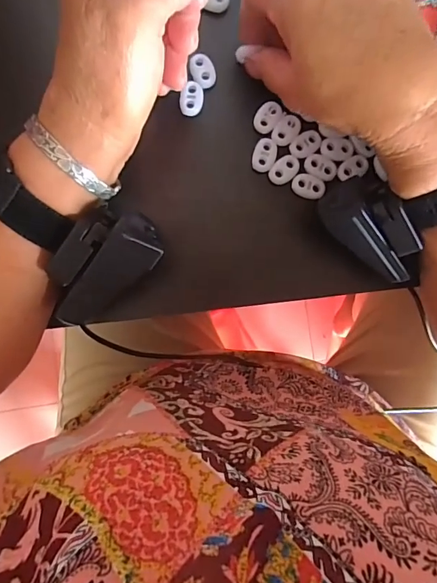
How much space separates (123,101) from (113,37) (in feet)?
0.085

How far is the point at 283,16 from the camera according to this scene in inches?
8.67

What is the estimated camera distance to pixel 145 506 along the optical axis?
19.5 cm

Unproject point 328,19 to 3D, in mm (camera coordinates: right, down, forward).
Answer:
(53, -133, 207)

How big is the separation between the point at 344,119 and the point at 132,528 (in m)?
0.218

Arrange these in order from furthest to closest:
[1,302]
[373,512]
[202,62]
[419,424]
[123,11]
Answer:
1. [419,424]
2. [202,62]
3. [1,302]
4. [373,512]
5. [123,11]

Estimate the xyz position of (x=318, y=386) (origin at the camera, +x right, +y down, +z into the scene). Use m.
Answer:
(0.079, 0.075, 0.344)

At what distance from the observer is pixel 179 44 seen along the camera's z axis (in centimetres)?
23.3

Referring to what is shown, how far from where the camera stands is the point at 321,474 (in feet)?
0.709

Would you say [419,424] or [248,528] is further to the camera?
[419,424]

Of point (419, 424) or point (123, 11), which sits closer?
point (123, 11)

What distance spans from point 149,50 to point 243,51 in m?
0.114

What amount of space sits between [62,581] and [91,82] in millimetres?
201

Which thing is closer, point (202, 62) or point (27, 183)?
point (27, 183)

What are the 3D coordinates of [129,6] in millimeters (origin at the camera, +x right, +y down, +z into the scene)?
(-37, -117, 176)

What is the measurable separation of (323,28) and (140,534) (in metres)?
0.246

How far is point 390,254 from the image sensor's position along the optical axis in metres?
0.256

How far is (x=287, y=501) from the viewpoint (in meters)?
0.197

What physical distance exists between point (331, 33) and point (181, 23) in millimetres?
79

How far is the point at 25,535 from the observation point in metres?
0.197

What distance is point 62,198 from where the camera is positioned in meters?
0.212

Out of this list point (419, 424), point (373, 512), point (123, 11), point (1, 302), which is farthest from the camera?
point (419, 424)

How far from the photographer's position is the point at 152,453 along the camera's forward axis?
0.219 metres
